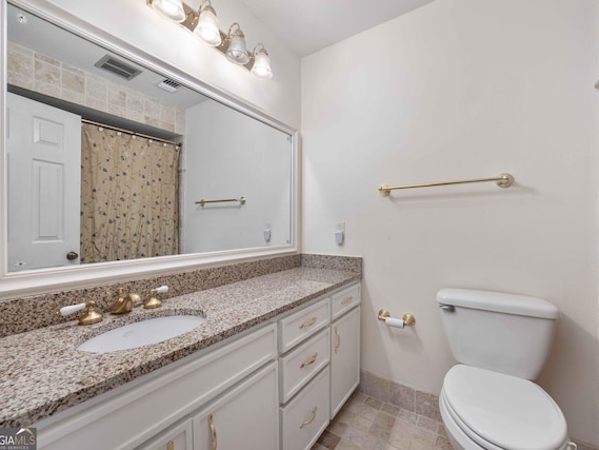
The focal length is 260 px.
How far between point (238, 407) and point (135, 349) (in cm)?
40

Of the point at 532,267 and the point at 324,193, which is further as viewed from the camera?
the point at 324,193

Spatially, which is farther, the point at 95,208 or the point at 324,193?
the point at 324,193

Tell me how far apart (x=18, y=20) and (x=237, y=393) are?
4.58 ft

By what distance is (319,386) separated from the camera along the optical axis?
51.3 inches

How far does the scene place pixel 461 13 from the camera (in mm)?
1428

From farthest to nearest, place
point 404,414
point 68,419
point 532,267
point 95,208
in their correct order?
point 404,414 → point 532,267 → point 95,208 → point 68,419

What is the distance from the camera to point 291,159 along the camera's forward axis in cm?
198

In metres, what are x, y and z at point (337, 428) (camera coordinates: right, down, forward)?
(0.21, 1.14, 1.46)

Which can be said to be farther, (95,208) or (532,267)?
(532,267)

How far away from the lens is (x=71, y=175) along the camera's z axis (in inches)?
39.2

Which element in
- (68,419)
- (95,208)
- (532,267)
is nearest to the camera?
(68,419)

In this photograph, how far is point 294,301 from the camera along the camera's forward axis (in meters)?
1.11

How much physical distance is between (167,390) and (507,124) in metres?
1.82

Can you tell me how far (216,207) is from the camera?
1.50 meters

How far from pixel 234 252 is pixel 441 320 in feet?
3.93

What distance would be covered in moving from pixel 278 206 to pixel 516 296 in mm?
1462

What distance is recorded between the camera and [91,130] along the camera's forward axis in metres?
1.05

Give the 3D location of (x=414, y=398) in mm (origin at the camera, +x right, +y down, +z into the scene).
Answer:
(698, 1052, 1560)

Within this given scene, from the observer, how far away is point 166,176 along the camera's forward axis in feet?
4.25

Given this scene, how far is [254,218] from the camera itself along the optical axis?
1.75 metres

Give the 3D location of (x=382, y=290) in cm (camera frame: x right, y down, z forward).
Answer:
(54, 42, 168)

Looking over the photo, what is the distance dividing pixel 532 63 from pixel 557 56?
0.09m
